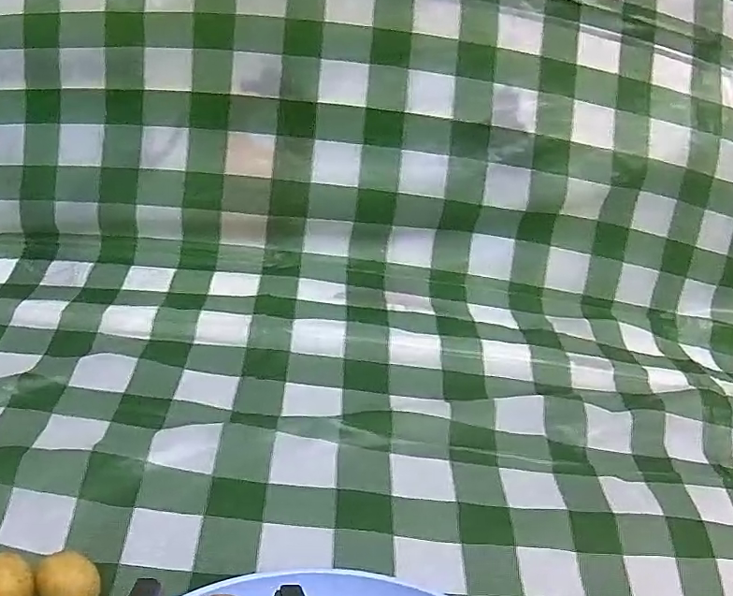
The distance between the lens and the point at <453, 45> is 476 millimetres.
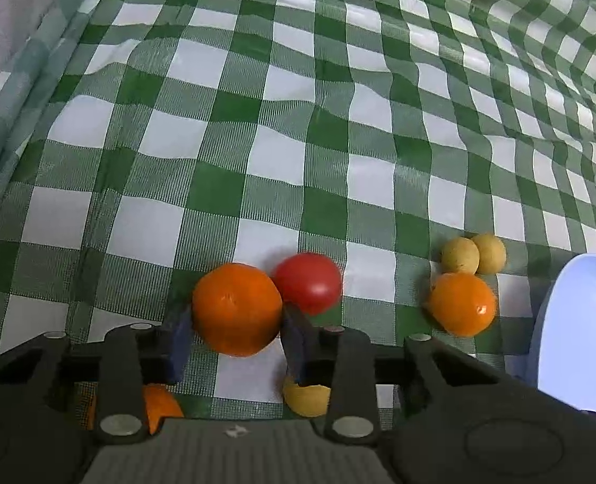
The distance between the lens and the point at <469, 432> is 59 millimetres.
